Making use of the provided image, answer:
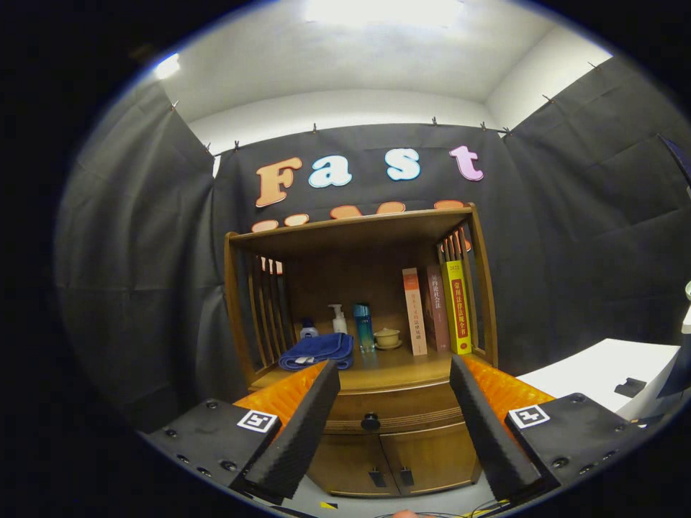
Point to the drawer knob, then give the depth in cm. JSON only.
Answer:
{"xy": [371, 421], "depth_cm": 35.1}

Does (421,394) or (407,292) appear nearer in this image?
(421,394)

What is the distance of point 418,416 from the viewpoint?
0.365 m

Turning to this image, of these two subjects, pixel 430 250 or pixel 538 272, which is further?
pixel 538 272

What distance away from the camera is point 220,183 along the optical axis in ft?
4.667

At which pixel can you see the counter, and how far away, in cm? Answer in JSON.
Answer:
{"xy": [391, 368], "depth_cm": 51.3}

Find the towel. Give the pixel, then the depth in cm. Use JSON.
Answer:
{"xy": [316, 351], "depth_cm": 58.4}

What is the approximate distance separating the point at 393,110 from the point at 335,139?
655 millimetres

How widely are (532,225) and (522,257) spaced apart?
10.06 inches

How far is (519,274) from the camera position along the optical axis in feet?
3.338

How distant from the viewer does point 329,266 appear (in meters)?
0.849

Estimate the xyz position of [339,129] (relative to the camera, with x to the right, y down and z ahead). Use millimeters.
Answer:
(-96, -1099, 1503)

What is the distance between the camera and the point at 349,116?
1.591 m

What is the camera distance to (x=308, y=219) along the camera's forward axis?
1.262 m

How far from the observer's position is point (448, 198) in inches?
47.37

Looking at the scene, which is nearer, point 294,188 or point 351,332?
point 351,332

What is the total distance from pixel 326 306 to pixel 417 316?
0.342 meters

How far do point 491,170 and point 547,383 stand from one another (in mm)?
1435

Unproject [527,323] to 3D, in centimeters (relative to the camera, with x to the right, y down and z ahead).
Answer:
(96.2, 40.0, 94.7)

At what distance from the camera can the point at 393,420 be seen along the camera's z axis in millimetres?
370
